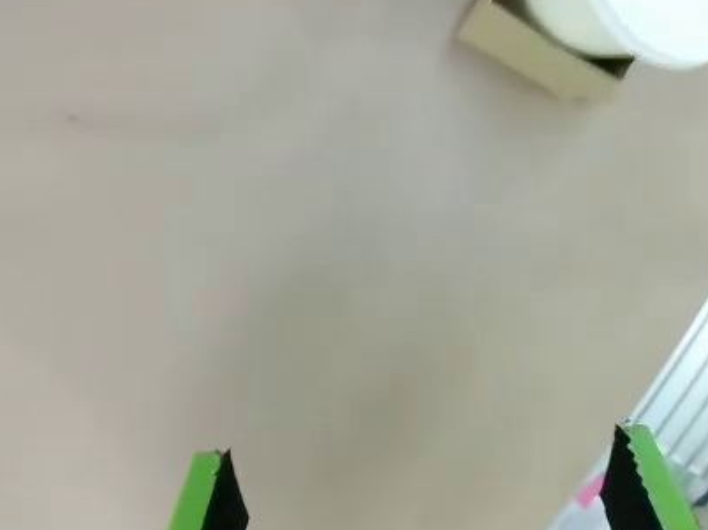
Comparing the carrier located at x=541, y=34 with point x=351, y=310, the nearer to the camera is the carrier located at x=541, y=34.
The range from the camera to point x=640, y=305 is 0.412 meters.
Looking through the camera, point x=25, y=493 is about 0.423 meters away.
Point x=617, y=340 appears at a camera distance of 0.415 meters.
The distance between the camera and point x=569, y=90 comes out to 0.364 meters.
Point x=51, y=525 has a depth from the camera of 0.427 meters.
As far as I can tell, point x=258, y=335 is 0.408 meters from the camera.
